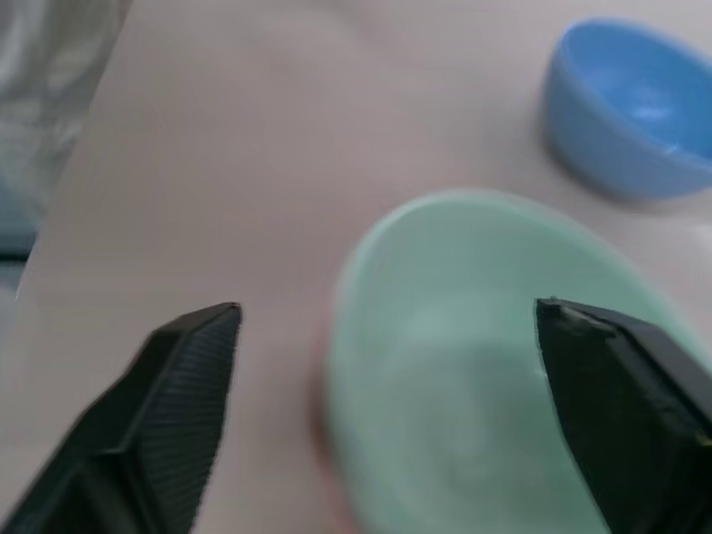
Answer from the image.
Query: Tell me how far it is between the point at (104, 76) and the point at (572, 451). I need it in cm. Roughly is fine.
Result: around 26 cm
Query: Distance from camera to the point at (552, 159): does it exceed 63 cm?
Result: no
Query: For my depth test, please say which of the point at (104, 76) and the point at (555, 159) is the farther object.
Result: the point at (555, 159)
